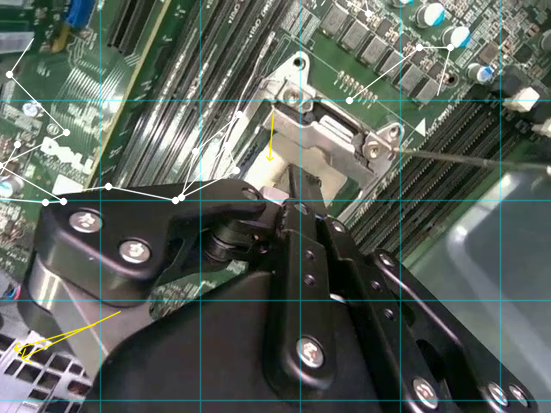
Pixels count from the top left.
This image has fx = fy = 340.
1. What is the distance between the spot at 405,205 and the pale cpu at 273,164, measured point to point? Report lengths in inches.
2.9 in
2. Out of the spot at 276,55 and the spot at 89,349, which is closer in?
The spot at 89,349
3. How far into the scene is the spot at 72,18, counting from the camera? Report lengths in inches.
5.2 in
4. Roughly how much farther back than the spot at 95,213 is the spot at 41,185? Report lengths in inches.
4.1 in
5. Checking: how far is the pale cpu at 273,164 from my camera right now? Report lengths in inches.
6.5 in
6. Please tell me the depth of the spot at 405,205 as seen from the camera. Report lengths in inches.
7.1 in
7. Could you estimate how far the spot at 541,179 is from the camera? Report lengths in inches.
6.4 in
